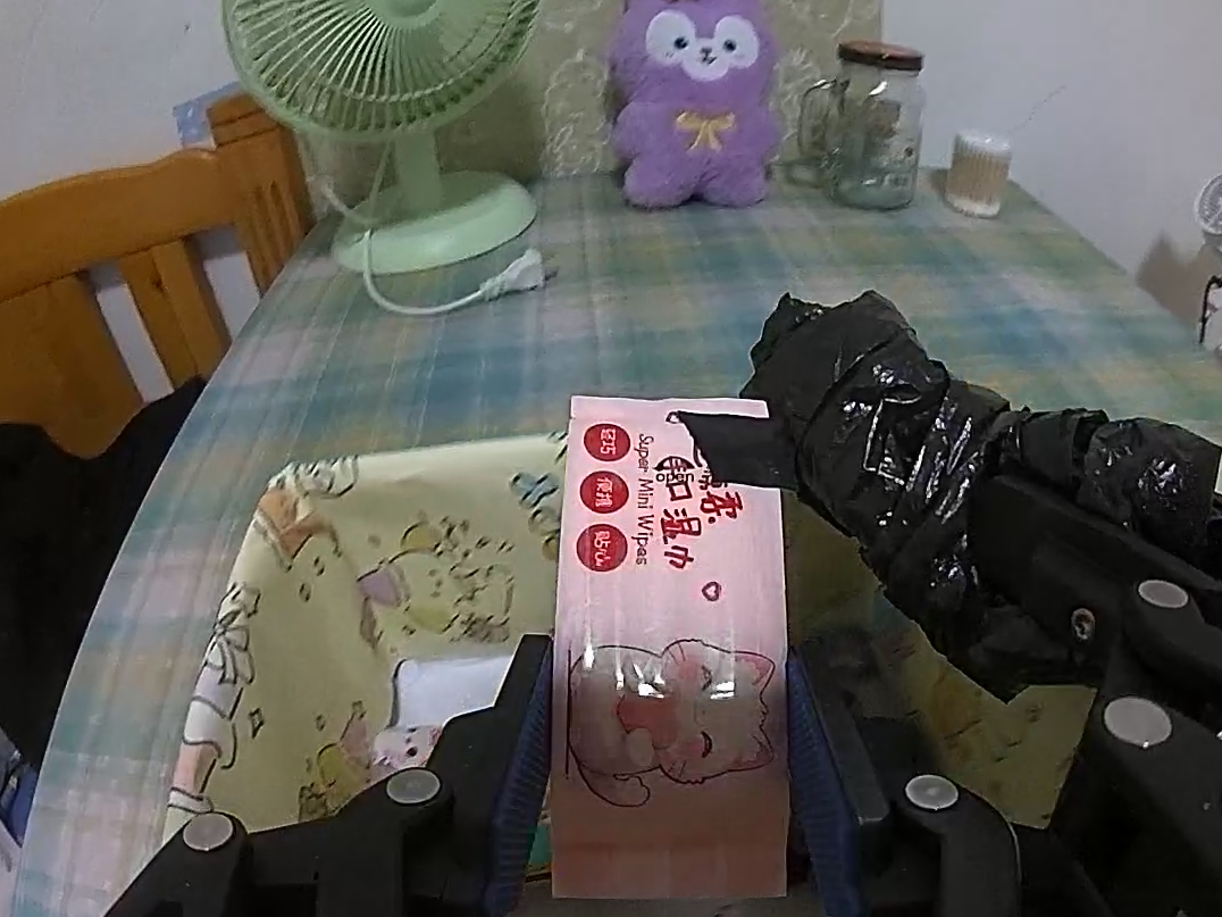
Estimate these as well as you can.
Reading the image line by line, starting at the top like a page of text, which of the purple plush toy or the pink tissue pack comes earlier?
(A) the purple plush toy (B) the pink tissue pack
Answer:
A
If you slide a sheet of paper down over the printed photo from its top edge, which of the pink tissue pack or the purple plush toy gets hidden first?
(A) the purple plush toy (B) the pink tissue pack
Answer:
A
Would a sticker reading 'bigger of the pair' be misplaced if it went on the purple plush toy rather than the pink tissue pack?
(A) no (B) yes
Answer:
A
If you moved each item into the custom-cut foam slot meant for the other, which would refuse to go in, the purple plush toy or the pink tissue pack?
(A) the pink tissue pack (B) the purple plush toy
Answer:
B
If this scene were split into depth-ordered layers for compositing, would the layer for the pink tissue pack sit above the layer for the purple plush toy?
(A) no (B) yes
Answer:
B
